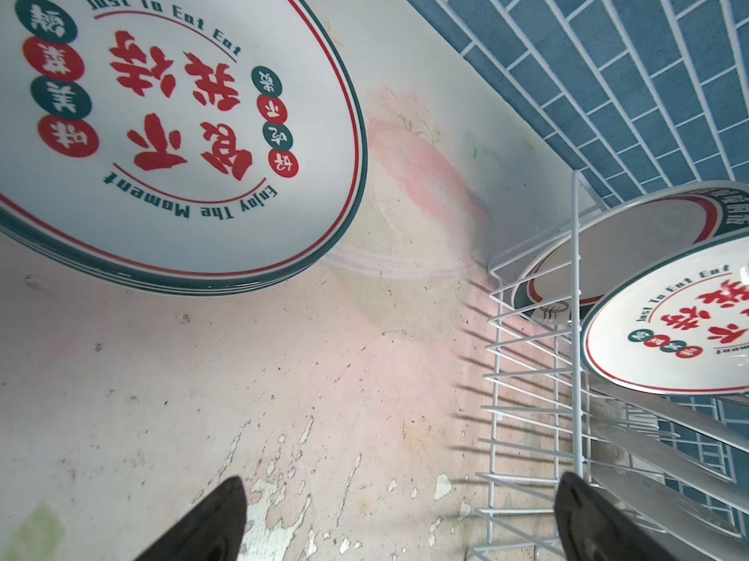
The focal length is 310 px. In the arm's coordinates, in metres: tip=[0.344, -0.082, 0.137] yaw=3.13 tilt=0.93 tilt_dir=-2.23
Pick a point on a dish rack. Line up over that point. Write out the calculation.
Dish rack: pixel (562, 398)
Where the gripper would land: (260, 437)
Error right in the picture ~ 0.380 m
Error up in the picture ~ 0.010 m
Picture right, in the arm's axes = (cos(yaw), sin(yaw)) = (cos(3.13), sin(3.13)) = (-1.000, 0.012)
Picture up, in the arm's axes = (-sin(yaw), cos(yaw)) = (-0.012, -1.000)
Move = error right * picture right + error up * picture up = 0.380 * (-1.000, 0.012) + 0.010 * (-0.012, -1.000) = (-0.380, -0.005) m
Target = tip + move = (0.344, -0.082) + (-0.380, -0.005) = (-0.036, -0.087) m
Length of the move = sqrt((-0.380)**2 + (-0.005)**2) = 0.380 m
Lined up before moving (within 0.02 m)? 0.380 >= 0.02, so no
